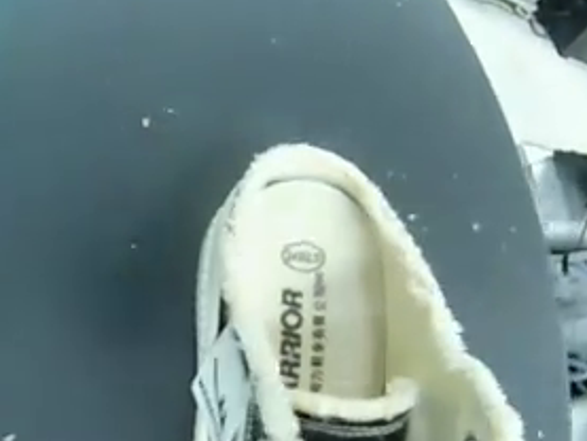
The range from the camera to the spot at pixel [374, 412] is 12.5 cm.
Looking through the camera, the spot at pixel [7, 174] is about 19.4 cm away.
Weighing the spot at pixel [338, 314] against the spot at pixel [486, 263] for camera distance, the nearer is the spot at pixel [338, 314].
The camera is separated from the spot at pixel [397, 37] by 29.9 cm.
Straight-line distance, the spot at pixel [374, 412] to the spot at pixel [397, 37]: 26.1 cm.
